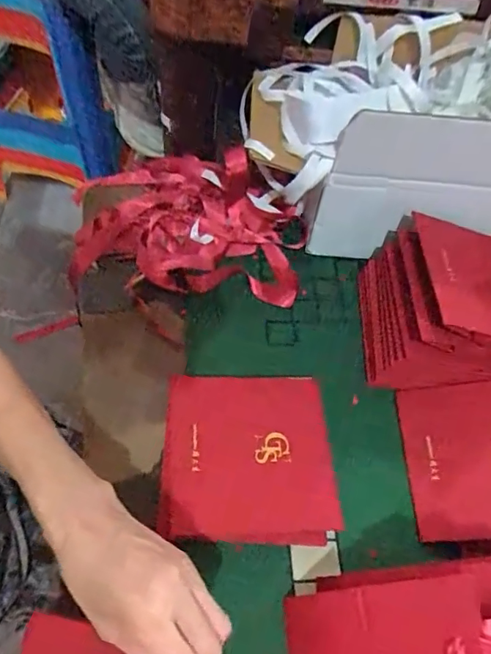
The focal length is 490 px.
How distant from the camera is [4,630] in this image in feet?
1.429

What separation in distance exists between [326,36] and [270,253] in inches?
8.42

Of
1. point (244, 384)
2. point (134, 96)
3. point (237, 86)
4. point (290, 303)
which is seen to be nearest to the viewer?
point (244, 384)

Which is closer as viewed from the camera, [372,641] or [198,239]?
[372,641]

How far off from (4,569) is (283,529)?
286 millimetres

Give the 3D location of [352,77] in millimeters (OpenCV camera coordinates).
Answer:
(100, -234, 494)

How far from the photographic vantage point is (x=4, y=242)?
3.919 ft

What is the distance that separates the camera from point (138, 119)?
1.056 meters

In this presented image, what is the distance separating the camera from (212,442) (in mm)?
414

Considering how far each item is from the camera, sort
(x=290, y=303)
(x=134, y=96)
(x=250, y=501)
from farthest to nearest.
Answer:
(x=134, y=96), (x=290, y=303), (x=250, y=501)

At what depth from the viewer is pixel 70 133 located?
1071 mm

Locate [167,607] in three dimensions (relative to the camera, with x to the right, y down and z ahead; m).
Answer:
(-0.043, 0.155, 0.259)

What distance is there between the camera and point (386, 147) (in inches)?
17.90

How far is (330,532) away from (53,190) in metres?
1.150

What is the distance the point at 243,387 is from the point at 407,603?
0.211m

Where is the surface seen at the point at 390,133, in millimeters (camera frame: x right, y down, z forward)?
(123, -162, 439)

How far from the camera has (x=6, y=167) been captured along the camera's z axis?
1.167m

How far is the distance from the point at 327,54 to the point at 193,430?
0.396 metres

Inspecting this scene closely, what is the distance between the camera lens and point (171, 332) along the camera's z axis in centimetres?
49.5

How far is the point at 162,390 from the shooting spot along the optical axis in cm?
45.8

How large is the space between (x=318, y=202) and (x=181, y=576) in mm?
379

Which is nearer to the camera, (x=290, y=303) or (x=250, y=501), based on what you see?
(x=250, y=501)

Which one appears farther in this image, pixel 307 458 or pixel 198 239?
pixel 198 239
